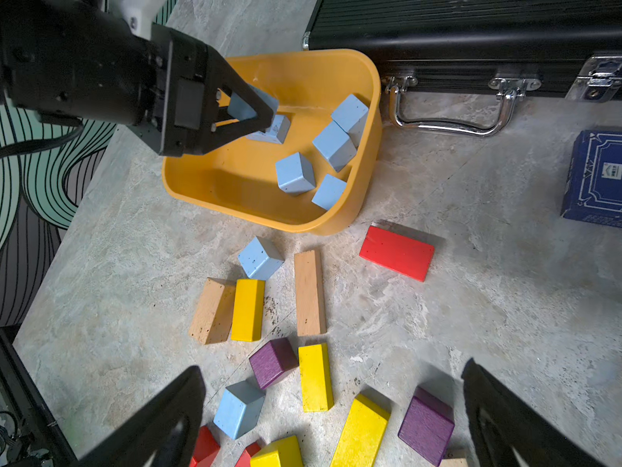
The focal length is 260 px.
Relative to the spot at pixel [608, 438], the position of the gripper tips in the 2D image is higher.
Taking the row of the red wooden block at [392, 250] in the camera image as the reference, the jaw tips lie below it.
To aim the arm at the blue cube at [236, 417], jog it 0.082 m to the left and 0.155 m down.
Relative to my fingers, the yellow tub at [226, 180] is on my left.
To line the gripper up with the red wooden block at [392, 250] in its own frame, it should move 0.056 m to the right and 0.030 m down.
